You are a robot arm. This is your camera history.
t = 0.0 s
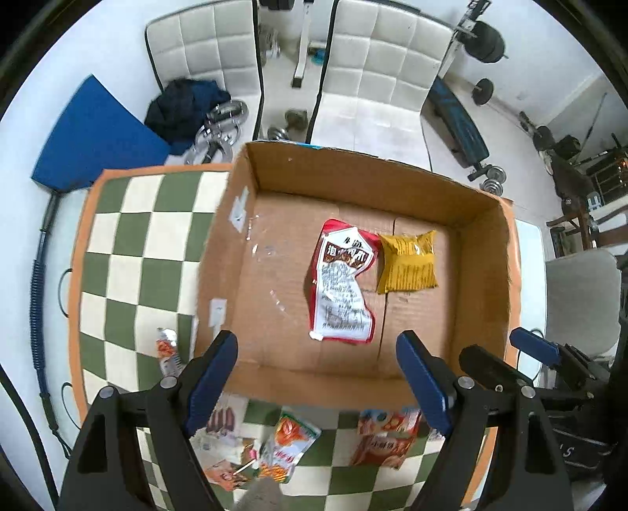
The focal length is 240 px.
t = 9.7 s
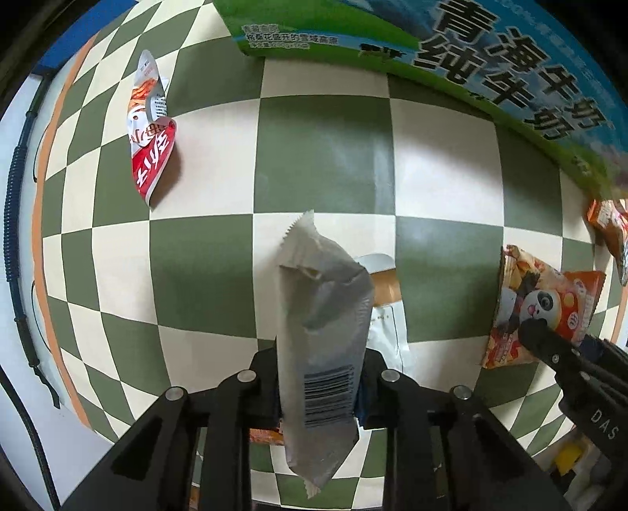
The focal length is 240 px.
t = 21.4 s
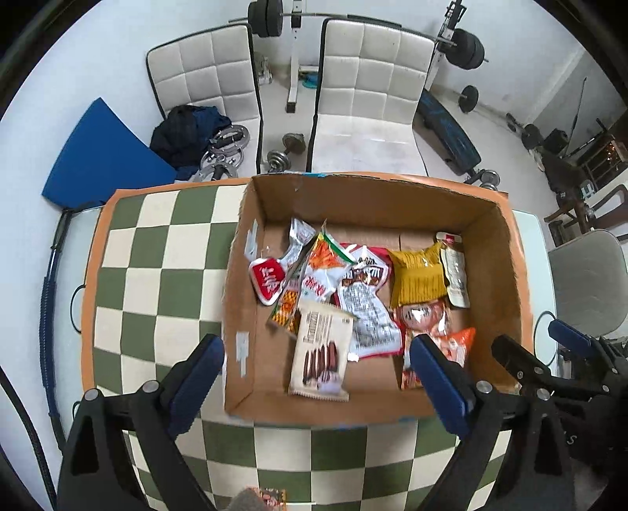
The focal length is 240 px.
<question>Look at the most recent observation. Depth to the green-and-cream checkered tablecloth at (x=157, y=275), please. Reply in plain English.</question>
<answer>Maybe 31.6 cm.</answer>
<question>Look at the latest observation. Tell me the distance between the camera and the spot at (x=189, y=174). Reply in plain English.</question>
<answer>It's about 69.0 cm away.</answer>
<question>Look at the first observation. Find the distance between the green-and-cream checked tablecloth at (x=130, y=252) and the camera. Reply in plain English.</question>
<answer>Maybe 29.8 cm.</answer>
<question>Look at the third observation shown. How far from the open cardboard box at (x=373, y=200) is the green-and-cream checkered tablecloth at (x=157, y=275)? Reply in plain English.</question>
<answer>roughly 33.1 cm</answer>
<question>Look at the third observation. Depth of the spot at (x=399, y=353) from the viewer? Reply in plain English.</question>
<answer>It's about 29.2 cm away.</answer>
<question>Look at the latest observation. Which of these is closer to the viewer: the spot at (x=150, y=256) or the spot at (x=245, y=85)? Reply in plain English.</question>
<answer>Going with the spot at (x=150, y=256).</answer>
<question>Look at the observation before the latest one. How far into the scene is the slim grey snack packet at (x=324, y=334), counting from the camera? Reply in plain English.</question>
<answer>The camera is 6.2 cm from the slim grey snack packet at (x=324, y=334).</answer>
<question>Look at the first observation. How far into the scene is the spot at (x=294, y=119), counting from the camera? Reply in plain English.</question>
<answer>It's roughly 106.4 cm from the lens.</answer>
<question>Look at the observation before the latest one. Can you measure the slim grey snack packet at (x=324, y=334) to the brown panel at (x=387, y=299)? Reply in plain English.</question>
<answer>Best guess: 6.9 cm.</answer>
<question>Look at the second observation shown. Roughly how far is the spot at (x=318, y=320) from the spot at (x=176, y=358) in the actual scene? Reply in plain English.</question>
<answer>I get 13.1 cm.</answer>
